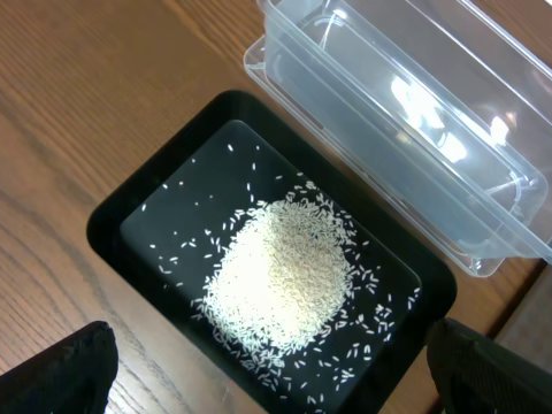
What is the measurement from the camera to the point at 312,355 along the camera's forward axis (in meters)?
0.325

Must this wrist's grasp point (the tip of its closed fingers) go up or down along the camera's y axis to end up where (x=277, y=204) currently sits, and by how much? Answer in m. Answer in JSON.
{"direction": "up", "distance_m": 0.037}

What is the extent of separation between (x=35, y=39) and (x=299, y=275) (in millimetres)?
344

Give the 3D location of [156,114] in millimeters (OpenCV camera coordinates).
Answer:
(-115, -90, 360)

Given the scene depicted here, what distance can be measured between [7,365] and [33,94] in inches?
9.45

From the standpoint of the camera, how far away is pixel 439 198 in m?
0.317

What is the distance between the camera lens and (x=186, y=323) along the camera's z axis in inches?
12.49

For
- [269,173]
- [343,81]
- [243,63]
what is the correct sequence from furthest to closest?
[243,63], [269,173], [343,81]

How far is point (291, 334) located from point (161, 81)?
0.272 m

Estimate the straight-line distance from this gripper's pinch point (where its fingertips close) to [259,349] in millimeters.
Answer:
242

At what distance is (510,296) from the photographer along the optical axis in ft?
1.205

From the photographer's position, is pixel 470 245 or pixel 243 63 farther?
pixel 243 63

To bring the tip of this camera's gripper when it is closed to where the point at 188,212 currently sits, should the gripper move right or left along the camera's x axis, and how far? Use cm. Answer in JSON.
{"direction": "left", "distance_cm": 7.7}

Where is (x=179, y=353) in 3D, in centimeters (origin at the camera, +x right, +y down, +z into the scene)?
(-8.1, 12.4, 31.3)

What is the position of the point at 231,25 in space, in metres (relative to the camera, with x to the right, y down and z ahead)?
(-0.047, -0.192, 0.395)

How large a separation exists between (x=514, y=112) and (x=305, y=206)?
0.215 meters

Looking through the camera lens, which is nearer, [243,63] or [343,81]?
[343,81]

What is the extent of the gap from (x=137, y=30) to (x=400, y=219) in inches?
12.84

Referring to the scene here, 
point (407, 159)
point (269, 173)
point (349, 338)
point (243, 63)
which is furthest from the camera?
point (243, 63)

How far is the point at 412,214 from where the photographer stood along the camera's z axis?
1.195 feet

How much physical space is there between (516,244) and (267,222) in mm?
201

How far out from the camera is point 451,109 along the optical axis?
39.7 centimetres

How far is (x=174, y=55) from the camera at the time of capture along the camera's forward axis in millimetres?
377

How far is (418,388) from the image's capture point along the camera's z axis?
334 mm

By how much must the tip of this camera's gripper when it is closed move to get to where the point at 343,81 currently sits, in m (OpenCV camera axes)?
(0.053, -0.129, 0.188)

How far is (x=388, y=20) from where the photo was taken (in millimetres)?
383
